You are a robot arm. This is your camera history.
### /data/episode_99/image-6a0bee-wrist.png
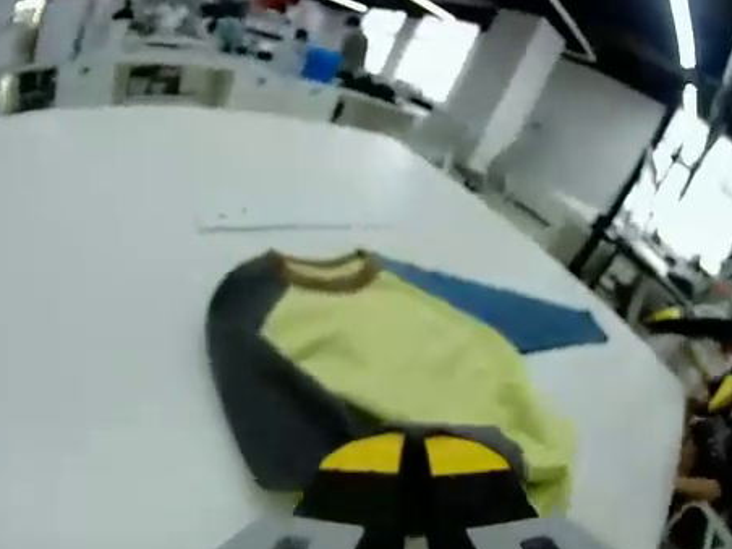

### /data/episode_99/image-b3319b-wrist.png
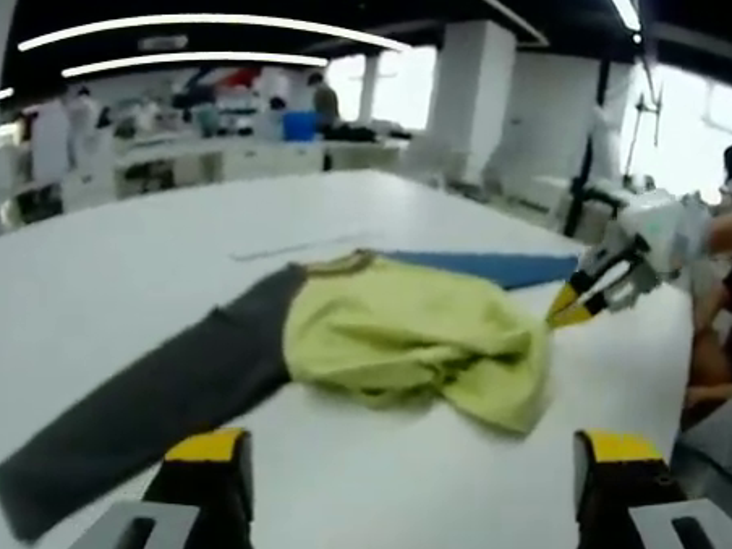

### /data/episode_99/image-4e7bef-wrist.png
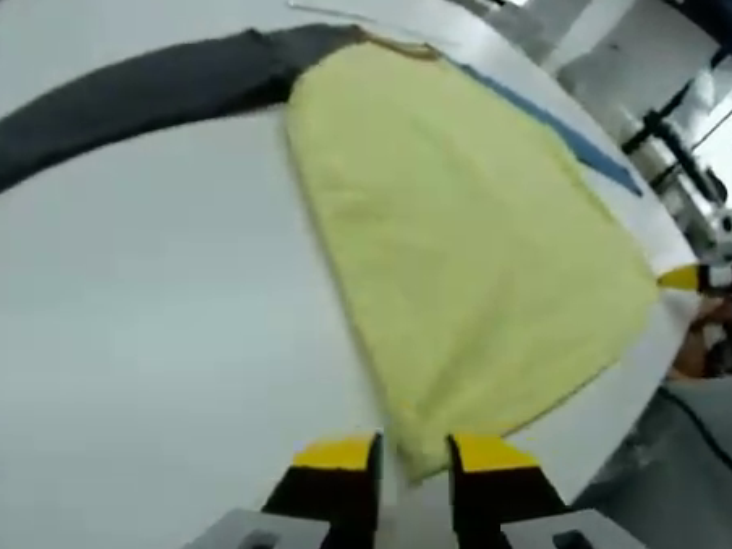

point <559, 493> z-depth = 12.7 centimeters
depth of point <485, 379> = 15.2 centimeters
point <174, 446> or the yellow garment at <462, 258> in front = point <174, 446>
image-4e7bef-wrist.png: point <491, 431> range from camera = 13.7 centimeters
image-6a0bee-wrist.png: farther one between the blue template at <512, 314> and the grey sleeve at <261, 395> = the blue template
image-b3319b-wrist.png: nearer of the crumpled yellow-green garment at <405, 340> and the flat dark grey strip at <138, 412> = the flat dark grey strip
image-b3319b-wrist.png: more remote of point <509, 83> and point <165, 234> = point <509, 83>
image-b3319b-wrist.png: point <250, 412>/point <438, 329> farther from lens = point <438, 329>
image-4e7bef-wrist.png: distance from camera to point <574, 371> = 17.4 centimeters
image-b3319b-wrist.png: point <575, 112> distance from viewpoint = 368.0 centimeters
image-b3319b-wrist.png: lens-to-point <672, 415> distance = 22.9 centimeters
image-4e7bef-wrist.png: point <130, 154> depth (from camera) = 15.2 centimeters
